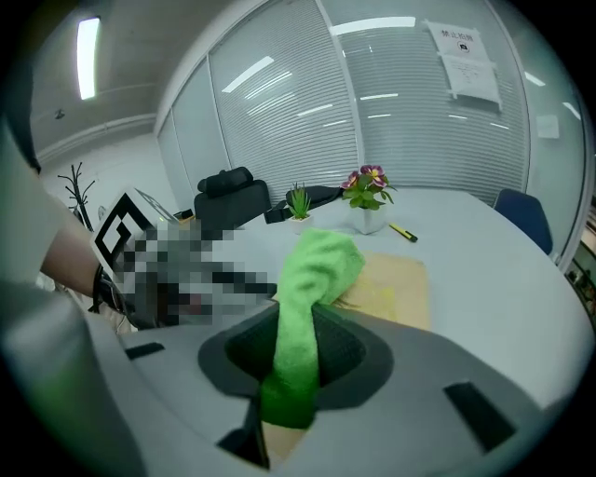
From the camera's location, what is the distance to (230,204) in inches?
38.50

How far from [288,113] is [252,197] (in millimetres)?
633

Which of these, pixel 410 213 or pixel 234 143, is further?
pixel 234 143

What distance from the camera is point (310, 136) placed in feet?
2.420

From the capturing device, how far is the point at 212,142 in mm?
1106

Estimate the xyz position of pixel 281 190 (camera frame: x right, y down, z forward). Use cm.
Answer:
(-12.2, -34.8, 102.7)

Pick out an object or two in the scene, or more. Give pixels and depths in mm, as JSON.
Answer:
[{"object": "green cloth", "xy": [313, 265], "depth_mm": 107}]

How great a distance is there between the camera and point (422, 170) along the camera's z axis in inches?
21.56

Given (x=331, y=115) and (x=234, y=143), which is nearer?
(x=331, y=115)

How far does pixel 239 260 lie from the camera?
321mm

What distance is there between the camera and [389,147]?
1.914 ft

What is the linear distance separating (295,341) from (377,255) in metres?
0.149

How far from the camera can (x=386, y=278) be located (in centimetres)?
13.8

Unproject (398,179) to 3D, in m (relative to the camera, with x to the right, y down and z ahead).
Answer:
(0.544, -0.311, 0.638)

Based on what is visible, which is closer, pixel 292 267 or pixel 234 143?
pixel 292 267

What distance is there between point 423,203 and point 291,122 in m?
0.846

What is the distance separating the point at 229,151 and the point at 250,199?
1.823ft

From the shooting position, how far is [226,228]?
96.2 cm
